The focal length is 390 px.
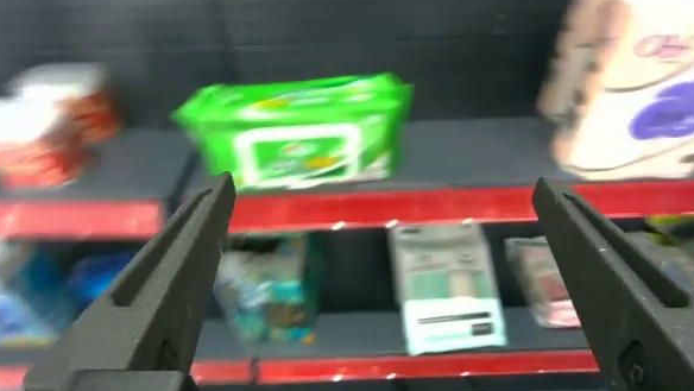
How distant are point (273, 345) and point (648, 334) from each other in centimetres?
69.7

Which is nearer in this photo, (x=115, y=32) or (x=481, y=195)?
(x=481, y=195)

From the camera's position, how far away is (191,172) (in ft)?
1.53

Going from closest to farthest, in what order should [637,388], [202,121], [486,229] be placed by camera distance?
[637,388]
[202,121]
[486,229]

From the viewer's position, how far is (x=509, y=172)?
1.461ft

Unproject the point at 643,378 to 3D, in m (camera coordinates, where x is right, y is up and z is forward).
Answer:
(0.062, -0.038, 0.079)

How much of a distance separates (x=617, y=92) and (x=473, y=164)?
0.15 metres

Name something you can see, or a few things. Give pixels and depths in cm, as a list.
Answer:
- green wipes pack [294, 127]: 37.6 cm
- toilet-roll pack [643, 93]: 35.6 cm

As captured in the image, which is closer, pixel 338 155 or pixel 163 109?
pixel 338 155

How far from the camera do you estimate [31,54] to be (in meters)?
0.62

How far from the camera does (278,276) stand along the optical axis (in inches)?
23.43

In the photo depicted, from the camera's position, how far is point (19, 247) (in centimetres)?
65.3

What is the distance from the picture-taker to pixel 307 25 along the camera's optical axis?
60.4 centimetres

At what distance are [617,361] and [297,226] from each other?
0.37 metres

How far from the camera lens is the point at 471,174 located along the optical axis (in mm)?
445

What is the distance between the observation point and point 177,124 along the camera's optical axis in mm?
548

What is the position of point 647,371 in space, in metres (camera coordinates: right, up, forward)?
(0.061, -0.036, 0.077)

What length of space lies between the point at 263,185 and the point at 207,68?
1.049 ft
